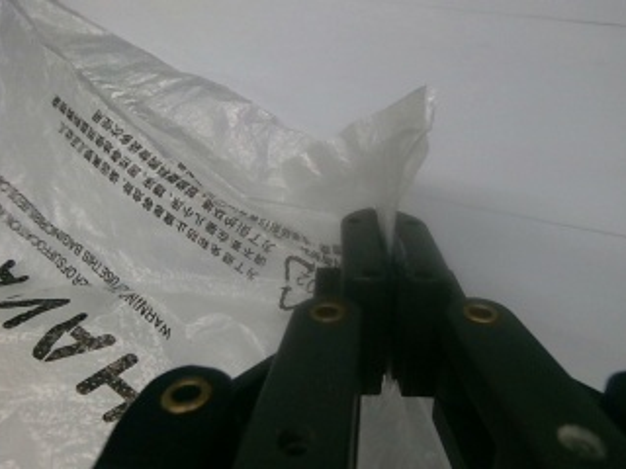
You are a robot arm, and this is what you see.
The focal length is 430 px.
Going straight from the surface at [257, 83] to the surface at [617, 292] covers 13.6 centimetres.
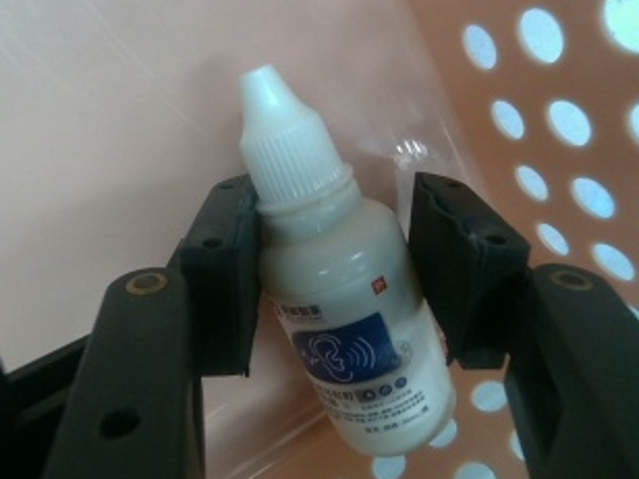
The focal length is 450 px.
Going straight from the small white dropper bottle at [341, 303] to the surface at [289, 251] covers 1.4 centimetres.
